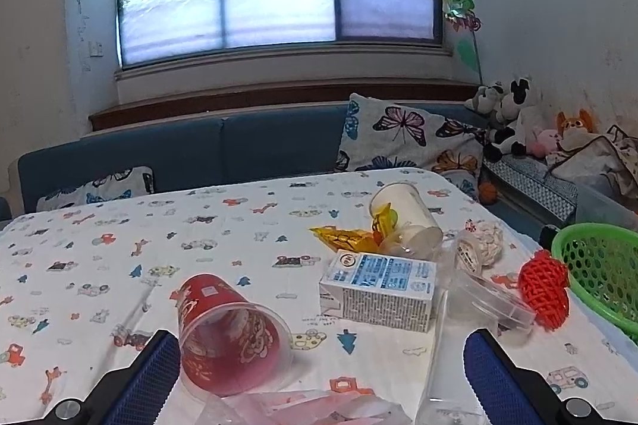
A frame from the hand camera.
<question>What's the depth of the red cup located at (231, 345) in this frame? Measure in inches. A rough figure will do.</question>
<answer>roughly 12 inches</answer>
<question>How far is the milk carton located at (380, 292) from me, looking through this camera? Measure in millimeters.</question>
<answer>roughly 325 millimeters</answer>
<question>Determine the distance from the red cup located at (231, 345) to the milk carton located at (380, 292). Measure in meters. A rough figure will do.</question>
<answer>roughly 0.14 meters</answer>
